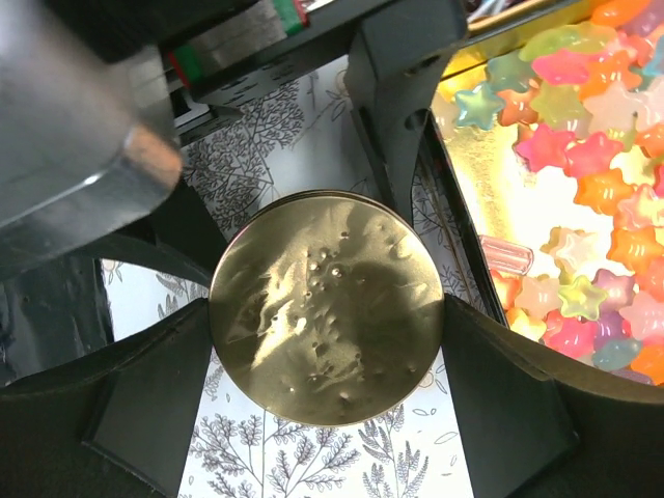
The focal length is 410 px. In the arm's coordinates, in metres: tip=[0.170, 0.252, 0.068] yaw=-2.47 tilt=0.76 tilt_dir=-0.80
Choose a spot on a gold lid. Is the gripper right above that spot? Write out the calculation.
Gold lid: at (326, 295)
Spot straight below the gripper: (328, 305)
Error right in the image ~ 0.000 m
Error up in the image ~ 0.006 m
Image right, in the arm's axes = (cos(yaw), sin(yaw)) = (cos(-2.47), sin(-2.47)) = (-0.783, -0.622)
Image up, in the arm's axes = (-sin(yaw), cos(yaw)) = (0.622, -0.783)
Move = error right * image right + error up * image up = 0.000 * (-0.783, -0.622) + 0.006 * (0.622, -0.783) = (0.004, -0.005) m
New position = tip + move = (0.170, 0.252) + (0.004, -0.005) = (0.174, 0.247) m
Length of the move = sqrt(0.004**2 + (-0.005)**2) = 0.006 m
Lined up (within 0.02 m)? 0.006 < 0.02, so yes
